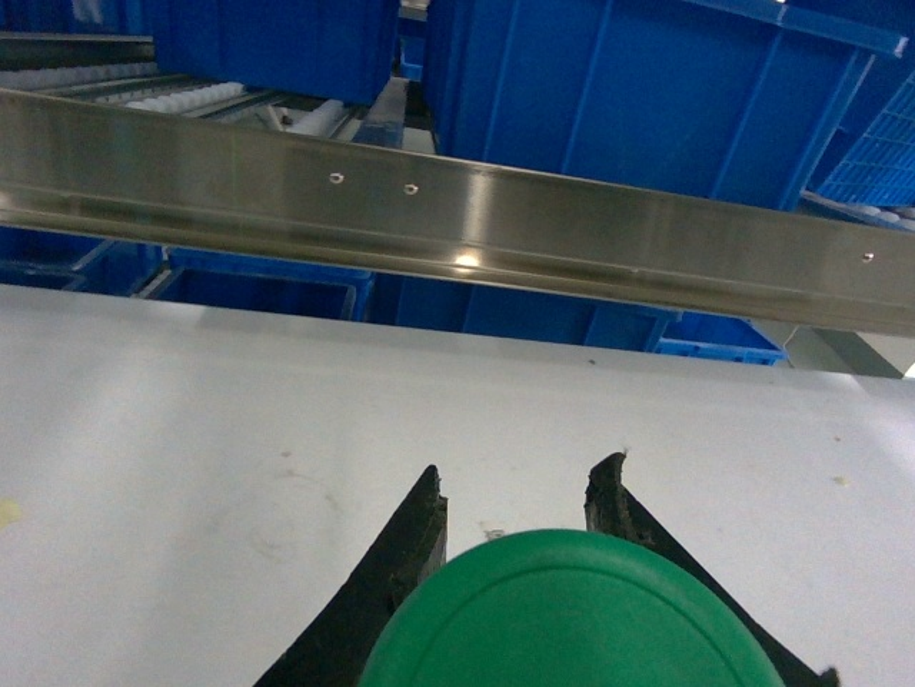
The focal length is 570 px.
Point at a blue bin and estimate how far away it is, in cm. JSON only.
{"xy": [329, 49], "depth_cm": 80.9}
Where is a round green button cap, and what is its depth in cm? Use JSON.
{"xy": [548, 607], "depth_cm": 6.6}
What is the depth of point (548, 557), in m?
0.07
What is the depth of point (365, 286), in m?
0.78
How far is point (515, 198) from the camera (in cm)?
42.4
